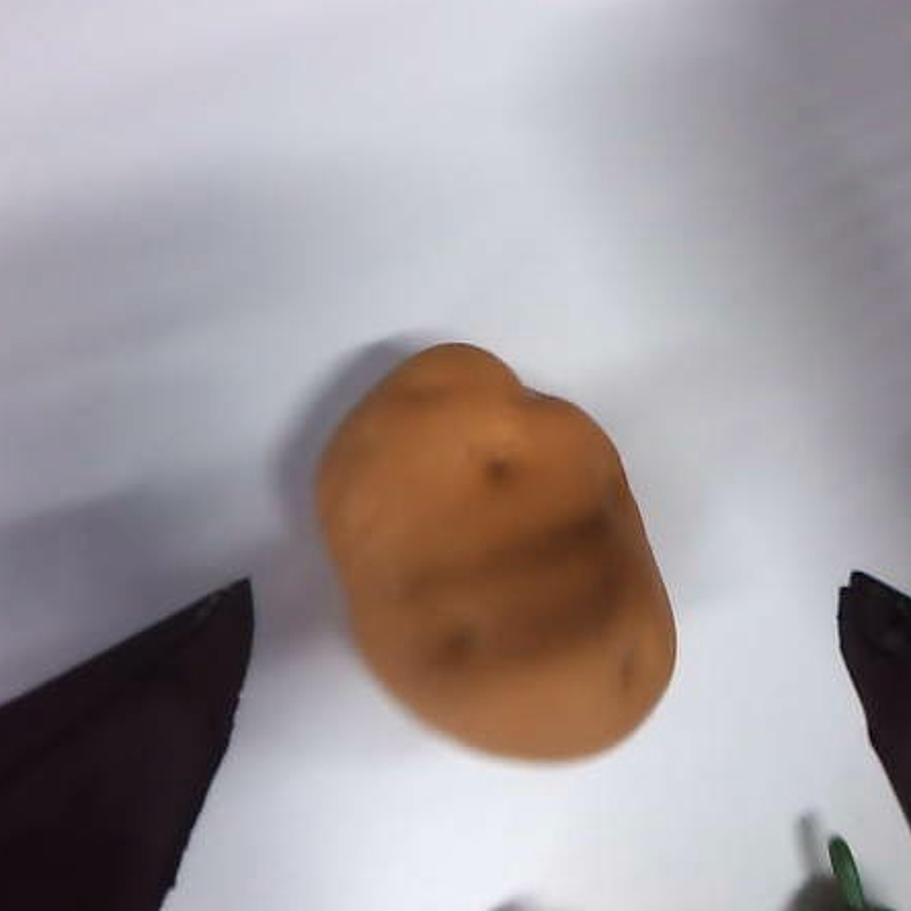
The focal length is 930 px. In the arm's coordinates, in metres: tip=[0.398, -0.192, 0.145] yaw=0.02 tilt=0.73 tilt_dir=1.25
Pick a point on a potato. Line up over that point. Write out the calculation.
Potato: at (497, 552)
Spot straight below the gripper: (469, 644)
Gap right in the picture ≈ 0.004 m
Gap up in the picture ≈ 0.018 m
Picture right, in the arm's axes = (cos(yaw), sin(yaw)) = (cos(0.02), sin(0.02)) = (1.000, 0.020)
Picture up, in the arm's axes = (-sin(yaw), cos(yaw)) = (-0.020, 1.000)
Move = gap right · picture right + gap up · picture up = 0.004 · (1.000, 0.020) + 0.018 · (-0.020, 1.000) = (0.004, 0.018) m
Goal = tip + move = (0.398, -0.192) + (0.004, 0.018) = (0.402, -0.174) m
Length of the move = √(0.004² + 0.018²) = 0.018 m
Lined up before moving (within 0.02 m)? 0.018 < 0.02, so yes
